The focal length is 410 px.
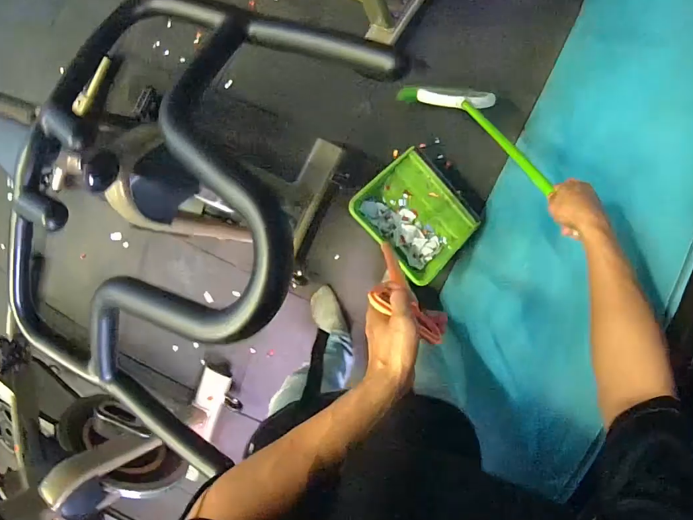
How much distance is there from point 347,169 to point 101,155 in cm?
87.0

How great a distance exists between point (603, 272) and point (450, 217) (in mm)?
823

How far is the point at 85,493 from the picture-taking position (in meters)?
0.731

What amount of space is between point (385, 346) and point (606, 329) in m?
0.234

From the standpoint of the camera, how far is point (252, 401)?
4.340 ft

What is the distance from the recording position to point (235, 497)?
304 mm

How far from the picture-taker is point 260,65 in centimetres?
128.3

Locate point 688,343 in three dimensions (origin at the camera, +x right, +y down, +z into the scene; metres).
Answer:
(0.418, 0.096, 0.363)

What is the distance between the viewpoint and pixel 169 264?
1.354 meters

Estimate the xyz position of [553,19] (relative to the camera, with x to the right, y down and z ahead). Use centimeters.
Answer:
(69.4, -89.6, 114.5)

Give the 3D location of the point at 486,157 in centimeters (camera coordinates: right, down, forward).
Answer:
(46.1, -35.1, 128.7)

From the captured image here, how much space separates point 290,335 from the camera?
1.362m

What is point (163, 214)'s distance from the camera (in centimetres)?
71.0

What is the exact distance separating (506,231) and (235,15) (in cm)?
84.4

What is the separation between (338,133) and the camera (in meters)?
1.246

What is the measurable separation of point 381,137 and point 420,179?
0.193m

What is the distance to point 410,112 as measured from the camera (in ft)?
4.028
